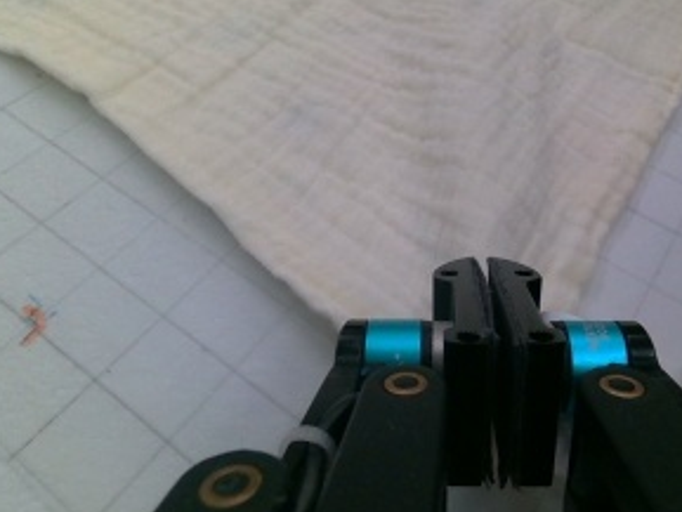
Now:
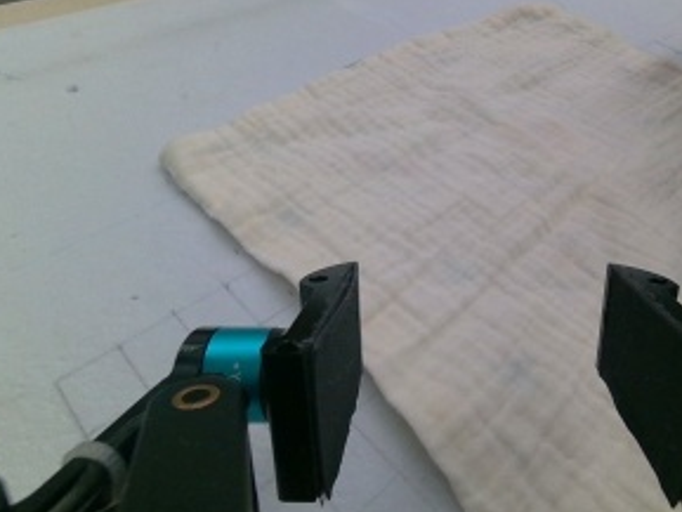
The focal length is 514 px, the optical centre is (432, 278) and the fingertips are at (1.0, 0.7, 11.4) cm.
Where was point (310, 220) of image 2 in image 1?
[59, 1]
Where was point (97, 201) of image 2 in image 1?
out of view
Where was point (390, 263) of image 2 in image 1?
[155, 31]
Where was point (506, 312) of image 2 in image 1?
[286, 63]
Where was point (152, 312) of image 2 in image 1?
out of view
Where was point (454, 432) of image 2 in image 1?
[220, 173]
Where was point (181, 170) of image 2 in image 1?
out of view
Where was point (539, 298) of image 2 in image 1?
[323, 45]
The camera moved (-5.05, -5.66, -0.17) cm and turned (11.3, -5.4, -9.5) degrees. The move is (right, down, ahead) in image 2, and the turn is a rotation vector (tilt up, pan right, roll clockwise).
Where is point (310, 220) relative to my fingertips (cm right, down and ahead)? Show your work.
Match in image 1: (59, 1)
Lens distortion: small
Corrected for the turn = (59, 1) rotated by (-11.3, 5.4, 9.5) degrees = (191, 87)
Disparity in y = 87 - 220 = -133 px
Pixels from centre = 87 - 278 = -191 px
Depth = (focal length * move down - pixels from centre * move ahead) / disparity = (514 * (-5.66) - (-191) * (-0.17)) / (-133) = (-2909.24 - 32.47) / (-133) = -2941.71 / (-133) = 22.1 cm
Right of the camera = (x - centre x) * depth / focal length = (310 - 432) * 22.1 / 514 = -5.2 cm
Down from the camera = (y - centre y) * depth / focal length = (220 - 278) * 22.1 / 514 = -2.5 cm
Offset = (right, down, depth) - fingertips = (-5.2, -2.5, 22.1) - (1.0, 0.7, 11.4) = (-6.2, -3.2, 10.7) cm
Between the fingers? no
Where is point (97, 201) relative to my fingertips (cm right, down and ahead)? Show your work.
Match in image 1: out of view, so can't triangulate
Estimated depth: about 21.4 cm
Right of the camera: about -14.1 cm
Down from the camera: about -3.2 cm
Offset = (right, down, depth) - fingertips = (-14.1, -3.2, 21.4) - (1.0, 0.7, 11.4) = (-15.1, -3.9, 10.0) cm
Between the fingers? no
